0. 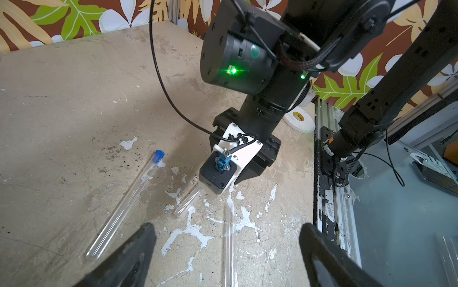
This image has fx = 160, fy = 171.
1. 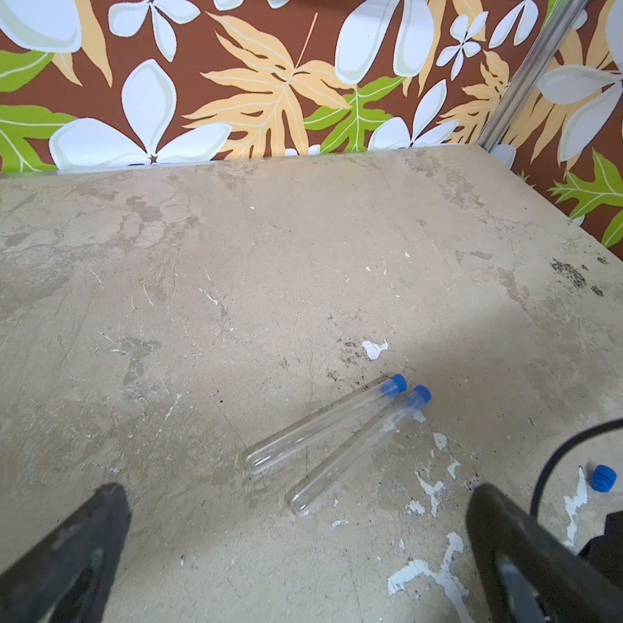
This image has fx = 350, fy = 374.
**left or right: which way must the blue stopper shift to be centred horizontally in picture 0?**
right

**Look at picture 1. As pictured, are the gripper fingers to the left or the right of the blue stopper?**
left

